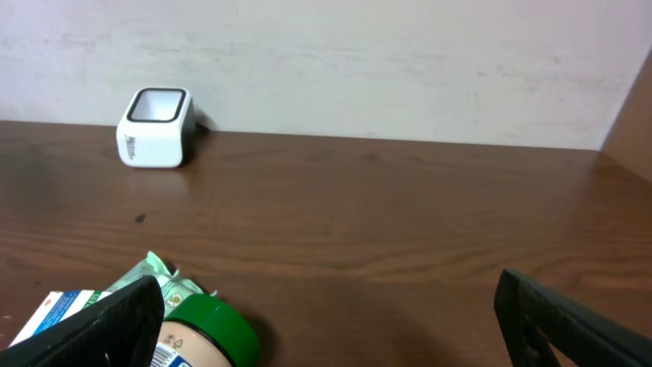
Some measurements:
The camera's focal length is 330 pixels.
### If the end effector should aim straight at the jar, what in-plane move is needed (millimetres)? Answer in JSON. Use signs: + is right and up.
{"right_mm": -69, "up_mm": -93}

### How far is the jar from me, looking through this camera (millimetres)? Answer in JSON.
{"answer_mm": 196}

